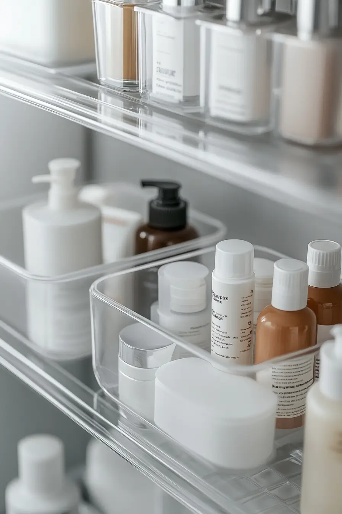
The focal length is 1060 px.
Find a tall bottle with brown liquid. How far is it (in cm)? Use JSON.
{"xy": [287, 339], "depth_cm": 74.9}
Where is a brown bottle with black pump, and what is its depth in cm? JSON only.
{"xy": [161, 236], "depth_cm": 95.8}
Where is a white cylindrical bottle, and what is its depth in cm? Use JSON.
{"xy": [59, 256], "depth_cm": 94.7}
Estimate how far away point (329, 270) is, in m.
0.78
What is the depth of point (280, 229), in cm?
97.8
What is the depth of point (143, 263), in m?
0.93
